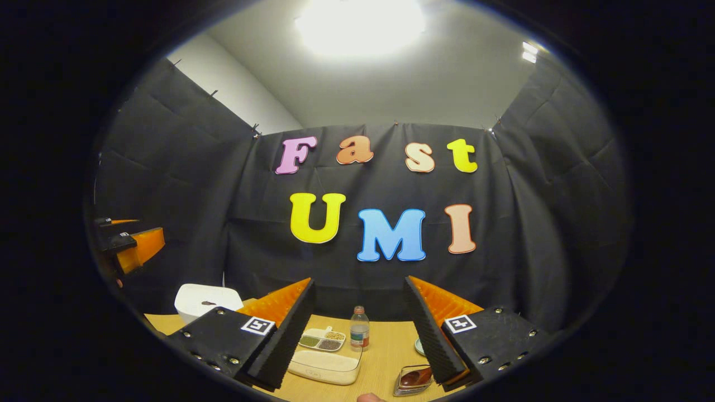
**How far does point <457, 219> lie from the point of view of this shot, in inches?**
Around 33.8 inches

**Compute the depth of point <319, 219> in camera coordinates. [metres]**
Around 0.956 metres

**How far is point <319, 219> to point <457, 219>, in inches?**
Around 29.4 inches

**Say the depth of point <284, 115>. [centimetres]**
Around 238.8 centimetres

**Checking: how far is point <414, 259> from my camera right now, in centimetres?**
Around 82.4 centimetres

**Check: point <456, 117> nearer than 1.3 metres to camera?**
No

